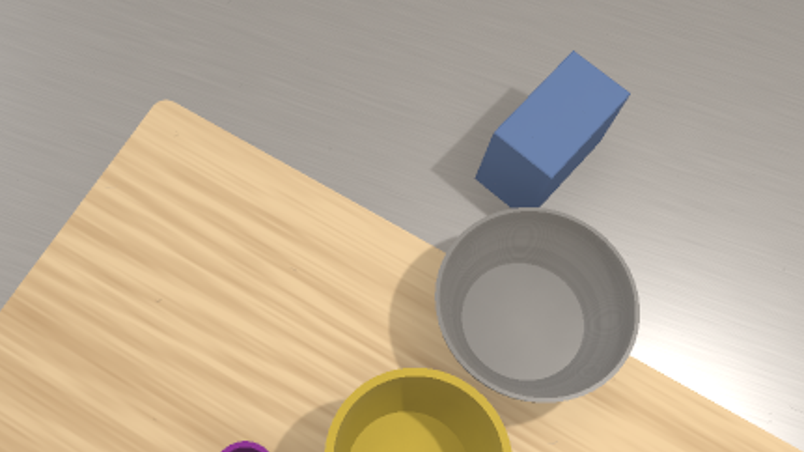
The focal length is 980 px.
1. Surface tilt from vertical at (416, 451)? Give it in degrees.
90
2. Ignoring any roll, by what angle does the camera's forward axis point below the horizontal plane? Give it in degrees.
67
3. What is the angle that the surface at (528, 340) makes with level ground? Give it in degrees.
0
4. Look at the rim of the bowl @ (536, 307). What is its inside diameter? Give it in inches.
4.6
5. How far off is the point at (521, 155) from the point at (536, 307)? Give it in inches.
3.8
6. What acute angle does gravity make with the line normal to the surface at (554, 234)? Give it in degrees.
64
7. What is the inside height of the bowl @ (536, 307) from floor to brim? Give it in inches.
1.5
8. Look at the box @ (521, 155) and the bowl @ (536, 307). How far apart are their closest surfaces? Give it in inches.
0.4
